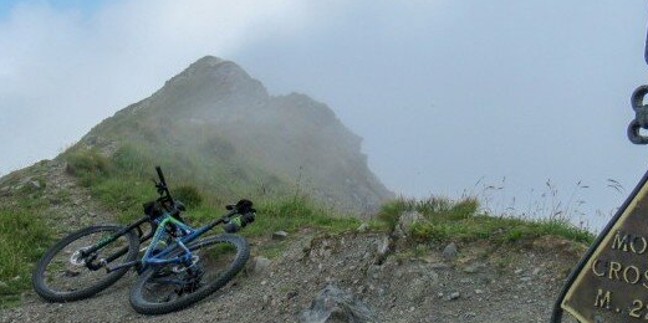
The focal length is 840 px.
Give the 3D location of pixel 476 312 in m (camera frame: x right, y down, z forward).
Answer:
(1.15, 1.14, 6.31)

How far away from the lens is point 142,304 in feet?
26.2

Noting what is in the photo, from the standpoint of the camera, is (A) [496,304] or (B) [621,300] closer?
(B) [621,300]

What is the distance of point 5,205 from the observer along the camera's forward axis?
39.9 feet

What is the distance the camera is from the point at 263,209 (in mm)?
10782

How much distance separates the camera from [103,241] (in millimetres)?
9356

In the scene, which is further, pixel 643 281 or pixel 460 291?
pixel 460 291

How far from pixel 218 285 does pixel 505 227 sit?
2.76 m

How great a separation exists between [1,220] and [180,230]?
3366mm

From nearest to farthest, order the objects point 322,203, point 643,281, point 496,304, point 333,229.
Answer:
point 643,281
point 496,304
point 333,229
point 322,203

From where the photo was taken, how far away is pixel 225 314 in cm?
740

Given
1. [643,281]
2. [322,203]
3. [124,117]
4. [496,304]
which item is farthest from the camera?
[124,117]

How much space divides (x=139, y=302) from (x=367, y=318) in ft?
10.5

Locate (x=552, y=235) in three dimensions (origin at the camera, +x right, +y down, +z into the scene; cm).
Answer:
(194, 63, 708)

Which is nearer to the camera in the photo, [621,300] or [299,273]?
[621,300]

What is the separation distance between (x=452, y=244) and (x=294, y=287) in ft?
4.78

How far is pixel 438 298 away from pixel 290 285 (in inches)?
60.6

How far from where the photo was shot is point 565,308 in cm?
364

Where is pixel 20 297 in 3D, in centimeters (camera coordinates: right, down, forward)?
(-333, 149, 922)

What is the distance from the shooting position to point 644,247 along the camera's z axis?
3.34 metres

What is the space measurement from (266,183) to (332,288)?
13397 millimetres

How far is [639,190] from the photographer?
3401mm

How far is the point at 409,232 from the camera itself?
24.7ft
